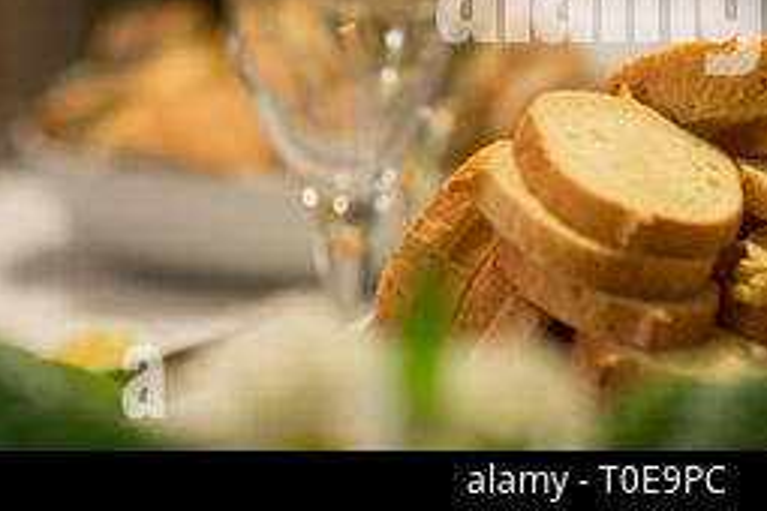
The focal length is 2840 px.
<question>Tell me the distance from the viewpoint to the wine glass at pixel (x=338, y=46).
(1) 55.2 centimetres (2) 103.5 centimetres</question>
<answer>2</answer>
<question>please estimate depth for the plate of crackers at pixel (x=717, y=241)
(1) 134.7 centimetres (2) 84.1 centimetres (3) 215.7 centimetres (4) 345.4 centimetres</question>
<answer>2</answer>
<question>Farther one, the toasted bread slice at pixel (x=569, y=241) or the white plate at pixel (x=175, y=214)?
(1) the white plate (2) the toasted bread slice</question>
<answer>1</answer>
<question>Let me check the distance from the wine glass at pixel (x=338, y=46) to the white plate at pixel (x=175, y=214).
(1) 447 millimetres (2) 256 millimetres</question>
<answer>2</answer>
